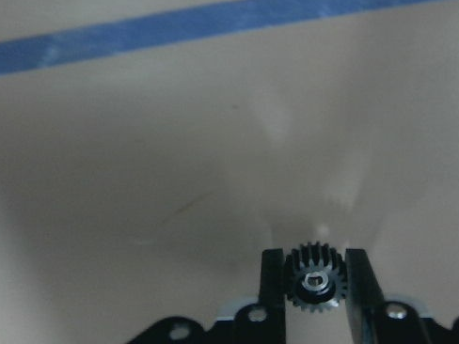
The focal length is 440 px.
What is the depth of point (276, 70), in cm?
14.6
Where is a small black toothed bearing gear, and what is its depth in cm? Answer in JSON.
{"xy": [313, 268], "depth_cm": 14.9}
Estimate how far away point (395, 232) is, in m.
0.169
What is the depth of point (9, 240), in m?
0.159
